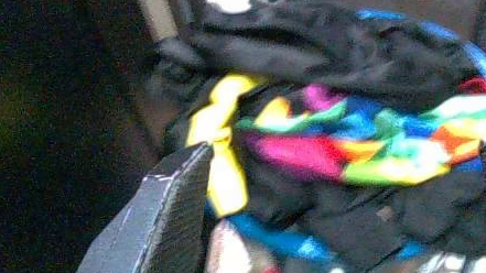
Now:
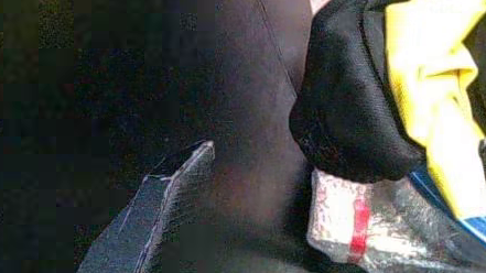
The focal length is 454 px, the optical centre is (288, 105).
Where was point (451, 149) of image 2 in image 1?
[218, 174]
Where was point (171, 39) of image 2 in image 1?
[83, 140]
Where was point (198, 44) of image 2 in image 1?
[101, 149]
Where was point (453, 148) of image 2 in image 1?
[219, 173]
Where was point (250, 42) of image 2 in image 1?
[143, 160]
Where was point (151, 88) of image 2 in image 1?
[67, 164]
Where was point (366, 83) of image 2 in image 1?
hidden
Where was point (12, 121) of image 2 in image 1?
out of view
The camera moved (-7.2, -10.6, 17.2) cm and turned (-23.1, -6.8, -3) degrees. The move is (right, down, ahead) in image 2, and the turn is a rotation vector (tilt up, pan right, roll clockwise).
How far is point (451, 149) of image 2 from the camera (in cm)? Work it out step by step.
Match in image 1: (218, 174)
Lens distortion: small
With the camera's turn undone = (218, 174) rotated by (23.1, 6.8, 3) degrees = (274, -14)
Parallax in x = 274 - 451 = -177 px
Pixels from centre = 274 - 288 = -14 px
Depth = (focal length × move right - pixels from centre × move ahead) / parallax = (454 × (-7.2) - (-14) × 17.2) / (-177) = (-3268.8 - (-240.8)) / (-177) = -3028 / (-177) = 17.1 cm
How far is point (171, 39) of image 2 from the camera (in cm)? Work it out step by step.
Match in image 1: (83, 140)
Lens distortion: small
With the camera's turn undone = (83, 140) rotated by (23.1, 6.8, 3) degrees = (139, -56)
Parallax in y = -56 - 39 = -95 px
Pixels from centre = -56 - 105 = -161 px
Depth = (focal length × move down - pixels from centre × move ahead) / parallax = (454 × (-10.6) - (-161) × 17.2) / (-95) = (-4812.4 - (-2769.2)) / (-95) = -2043.2 / (-95) = 21.5 cm
